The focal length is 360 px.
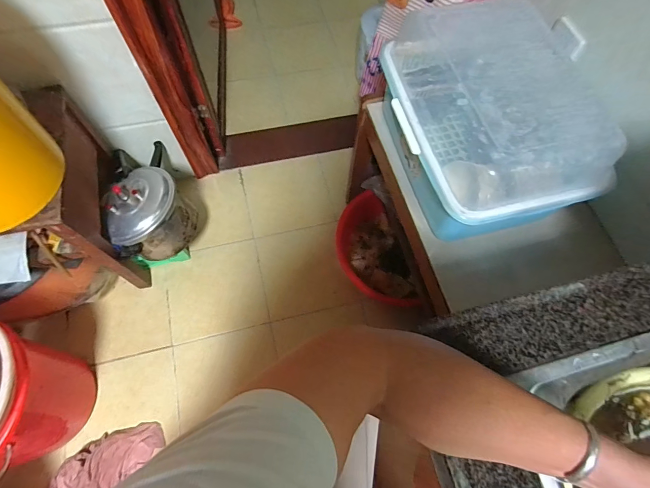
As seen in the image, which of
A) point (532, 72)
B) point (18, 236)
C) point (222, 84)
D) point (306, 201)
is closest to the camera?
point (532, 72)

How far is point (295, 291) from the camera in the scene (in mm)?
1191

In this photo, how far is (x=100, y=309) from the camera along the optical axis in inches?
43.78

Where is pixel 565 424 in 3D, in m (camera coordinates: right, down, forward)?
(0.194, 0.145, 0.281)

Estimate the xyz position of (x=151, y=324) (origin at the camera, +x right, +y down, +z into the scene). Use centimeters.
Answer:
(-54.1, 25.3, 112.1)

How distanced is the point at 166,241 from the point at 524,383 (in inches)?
36.97

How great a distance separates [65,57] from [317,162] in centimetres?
76.8

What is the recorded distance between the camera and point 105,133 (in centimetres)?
107.3

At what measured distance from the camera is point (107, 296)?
1125 mm

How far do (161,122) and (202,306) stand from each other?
57.3 cm

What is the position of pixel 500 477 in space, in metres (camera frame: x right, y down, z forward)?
(0.157, 0.209, 0.311)

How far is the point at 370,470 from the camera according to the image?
1.775 ft

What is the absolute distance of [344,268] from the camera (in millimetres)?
1144

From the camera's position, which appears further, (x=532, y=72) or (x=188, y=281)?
(x=188, y=281)

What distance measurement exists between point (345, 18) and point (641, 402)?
1749 mm

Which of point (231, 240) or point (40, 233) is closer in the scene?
point (40, 233)

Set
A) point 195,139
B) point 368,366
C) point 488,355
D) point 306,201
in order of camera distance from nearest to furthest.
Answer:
point 368,366
point 488,355
point 195,139
point 306,201

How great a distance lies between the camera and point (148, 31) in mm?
827

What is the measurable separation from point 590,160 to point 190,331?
1.092 meters

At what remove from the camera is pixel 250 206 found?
50.71 inches

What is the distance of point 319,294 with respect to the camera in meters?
1.198

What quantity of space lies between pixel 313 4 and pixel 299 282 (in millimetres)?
1329
